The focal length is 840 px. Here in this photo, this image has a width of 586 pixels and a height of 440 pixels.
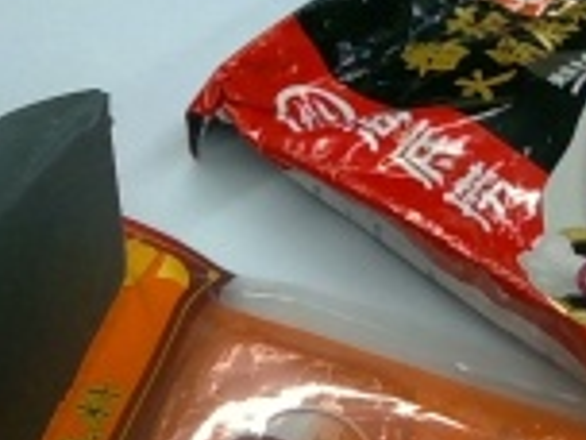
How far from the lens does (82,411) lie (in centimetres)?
21.4

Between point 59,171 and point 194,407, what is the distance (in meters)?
0.13

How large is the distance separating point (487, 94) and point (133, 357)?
0.13 meters

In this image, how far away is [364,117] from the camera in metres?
0.25

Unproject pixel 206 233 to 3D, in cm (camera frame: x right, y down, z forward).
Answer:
(-2.6, 0.4, 26.2)

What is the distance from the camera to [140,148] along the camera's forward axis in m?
0.28

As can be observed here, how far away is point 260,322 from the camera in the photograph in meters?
0.23

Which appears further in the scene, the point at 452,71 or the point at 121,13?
the point at 121,13

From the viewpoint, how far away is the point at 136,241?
249 mm

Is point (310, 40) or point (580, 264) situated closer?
point (580, 264)

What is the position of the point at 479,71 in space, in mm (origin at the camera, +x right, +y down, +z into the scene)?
(61, -48, 264)

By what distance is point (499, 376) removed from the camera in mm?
232

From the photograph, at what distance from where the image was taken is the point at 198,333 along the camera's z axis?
0.734 feet

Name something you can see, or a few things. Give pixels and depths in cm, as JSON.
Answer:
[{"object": "red-black packet", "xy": [522, 156], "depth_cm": 23.7}]

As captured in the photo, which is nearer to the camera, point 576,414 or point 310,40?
point 576,414

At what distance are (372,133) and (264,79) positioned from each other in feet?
0.14

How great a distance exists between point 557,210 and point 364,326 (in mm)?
63

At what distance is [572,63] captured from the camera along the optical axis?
0.869ft
